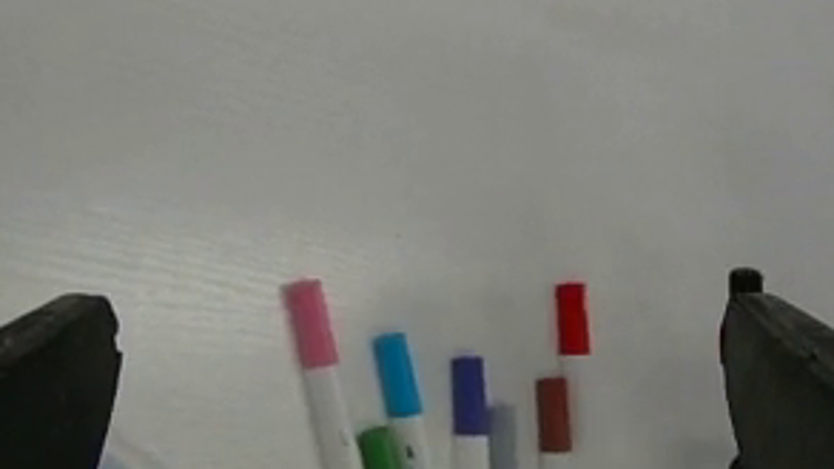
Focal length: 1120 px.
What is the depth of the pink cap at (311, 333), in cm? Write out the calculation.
Physical size: about 3.1 cm
Opposite edges: (300, 279), (319, 366)
Size in the image = sqrt((319 - 300)^2 + (366 - 279)^2) = 89 px
Depth = focal length * physical size / size in the image = 1120 * 3.1 / 89 = 39.0 cm
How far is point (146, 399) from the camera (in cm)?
35.7
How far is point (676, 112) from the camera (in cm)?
52.4
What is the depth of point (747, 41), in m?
0.563
